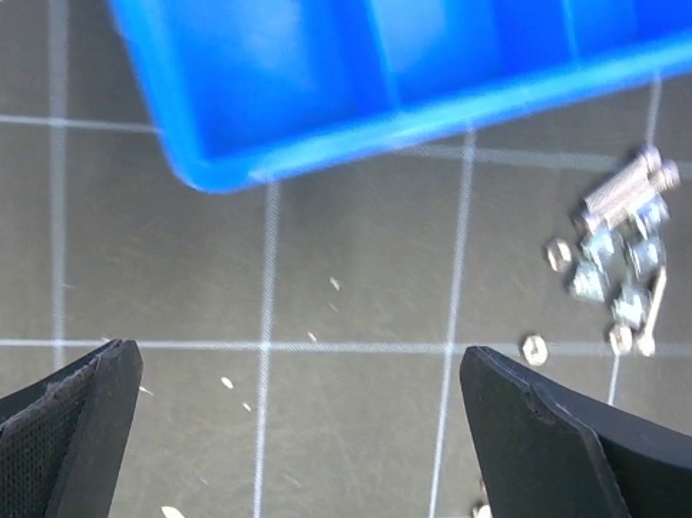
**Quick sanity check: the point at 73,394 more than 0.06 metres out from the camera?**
yes

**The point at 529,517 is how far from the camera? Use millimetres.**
It's 106 millimetres away.

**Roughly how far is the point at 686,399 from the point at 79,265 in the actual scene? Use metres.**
Roughly 0.370 metres.

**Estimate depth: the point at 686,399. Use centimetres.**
It's about 36.2 centimetres away.

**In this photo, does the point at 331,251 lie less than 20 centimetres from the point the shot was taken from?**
no

